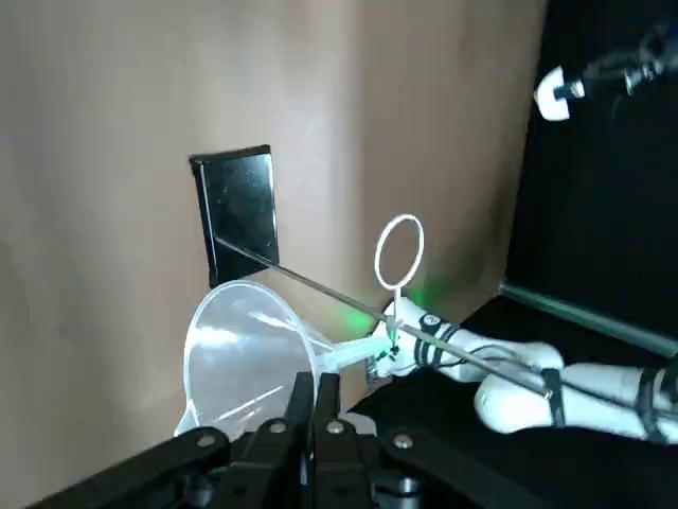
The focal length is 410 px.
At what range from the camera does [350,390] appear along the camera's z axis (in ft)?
3.40

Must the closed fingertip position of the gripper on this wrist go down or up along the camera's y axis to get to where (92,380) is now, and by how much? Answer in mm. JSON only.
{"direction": "down", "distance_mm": 117}

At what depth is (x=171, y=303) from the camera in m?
0.62

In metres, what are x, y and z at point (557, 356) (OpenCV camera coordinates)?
(0.426, 0.189, 0.801)

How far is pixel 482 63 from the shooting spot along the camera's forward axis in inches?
40.46

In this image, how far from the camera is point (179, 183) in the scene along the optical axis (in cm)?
58.0

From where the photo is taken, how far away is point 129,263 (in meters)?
0.56

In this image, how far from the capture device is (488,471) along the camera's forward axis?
0.09m

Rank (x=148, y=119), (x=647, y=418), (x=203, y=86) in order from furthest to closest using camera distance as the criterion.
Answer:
1. (x=647, y=418)
2. (x=203, y=86)
3. (x=148, y=119)

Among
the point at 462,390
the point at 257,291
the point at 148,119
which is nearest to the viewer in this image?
the point at 257,291

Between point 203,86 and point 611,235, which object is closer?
point 203,86

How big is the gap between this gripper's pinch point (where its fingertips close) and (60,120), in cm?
48.4

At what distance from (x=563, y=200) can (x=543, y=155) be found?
0.515ft

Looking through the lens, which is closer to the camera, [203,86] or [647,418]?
[203,86]

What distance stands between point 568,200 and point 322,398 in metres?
1.38

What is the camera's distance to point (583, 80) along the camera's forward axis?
1.971 ft

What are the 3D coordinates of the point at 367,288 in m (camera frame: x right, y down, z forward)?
(0.061, 0.066, 0.958)

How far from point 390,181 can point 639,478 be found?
83.7 cm

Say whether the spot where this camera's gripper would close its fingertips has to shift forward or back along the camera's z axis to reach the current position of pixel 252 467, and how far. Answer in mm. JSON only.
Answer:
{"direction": "back", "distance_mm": 71}

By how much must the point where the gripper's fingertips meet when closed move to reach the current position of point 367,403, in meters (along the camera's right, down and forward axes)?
(0.077, 0.326, 0.926)

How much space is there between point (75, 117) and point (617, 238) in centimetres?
135.7

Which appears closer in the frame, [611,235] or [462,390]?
[462,390]

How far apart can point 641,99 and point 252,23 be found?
41.49 inches

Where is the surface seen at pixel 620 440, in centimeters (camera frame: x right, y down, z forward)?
(65.9, 42.5, 96.0)

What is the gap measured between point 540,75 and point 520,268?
0.64 meters

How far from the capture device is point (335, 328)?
92.0 centimetres

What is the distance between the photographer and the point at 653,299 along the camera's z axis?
1.20 metres
